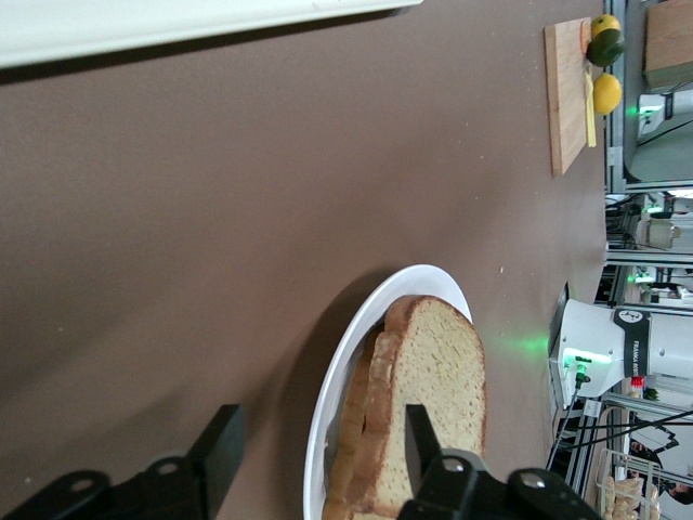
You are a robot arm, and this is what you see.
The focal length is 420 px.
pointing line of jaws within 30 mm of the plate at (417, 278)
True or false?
False.
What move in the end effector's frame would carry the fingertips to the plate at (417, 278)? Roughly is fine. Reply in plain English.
The TCP reaches the plate at (417, 278) after a tool-frame translation of 57 mm to the right, 41 mm up and 133 mm forward.
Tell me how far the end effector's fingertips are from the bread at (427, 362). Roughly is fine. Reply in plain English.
The distance separating the bread at (427, 362) from the fingertips is 121 mm.
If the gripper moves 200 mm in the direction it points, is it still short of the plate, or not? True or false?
False.
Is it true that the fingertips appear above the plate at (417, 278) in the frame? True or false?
False.
